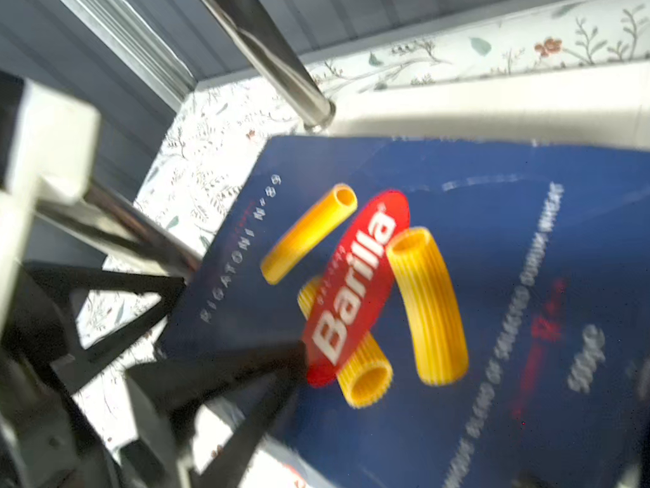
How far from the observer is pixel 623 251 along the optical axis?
13.9cm

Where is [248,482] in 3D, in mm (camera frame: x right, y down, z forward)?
(-59, 169, 317)

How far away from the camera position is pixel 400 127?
0.31 metres

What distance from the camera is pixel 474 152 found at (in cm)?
18.4

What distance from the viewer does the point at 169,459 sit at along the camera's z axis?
0.369ft

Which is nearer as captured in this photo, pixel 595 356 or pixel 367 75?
pixel 595 356

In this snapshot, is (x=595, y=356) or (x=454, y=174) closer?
(x=595, y=356)

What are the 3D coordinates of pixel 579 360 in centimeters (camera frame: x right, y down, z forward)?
(7.5, 3.3, 13.1)

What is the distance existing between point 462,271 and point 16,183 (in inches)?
5.79

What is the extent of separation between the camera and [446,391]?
145mm

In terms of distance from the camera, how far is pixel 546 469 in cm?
12.3

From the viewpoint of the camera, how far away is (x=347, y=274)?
0.618ft

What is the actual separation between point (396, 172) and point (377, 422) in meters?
0.10

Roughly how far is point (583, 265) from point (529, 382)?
0.130 feet

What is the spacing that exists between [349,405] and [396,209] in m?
0.08

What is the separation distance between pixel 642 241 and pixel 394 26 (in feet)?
1.39

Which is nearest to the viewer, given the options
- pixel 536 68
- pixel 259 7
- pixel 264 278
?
pixel 264 278

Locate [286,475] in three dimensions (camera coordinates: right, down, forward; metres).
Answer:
(-0.029, 0.157, 0.304)

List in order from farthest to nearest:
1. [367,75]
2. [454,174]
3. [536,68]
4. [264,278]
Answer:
[367,75]
[536,68]
[264,278]
[454,174]

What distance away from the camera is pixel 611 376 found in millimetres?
126

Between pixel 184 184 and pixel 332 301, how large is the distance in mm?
416

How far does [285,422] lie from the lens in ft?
0.56

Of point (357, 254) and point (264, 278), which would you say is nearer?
point (357, 254)
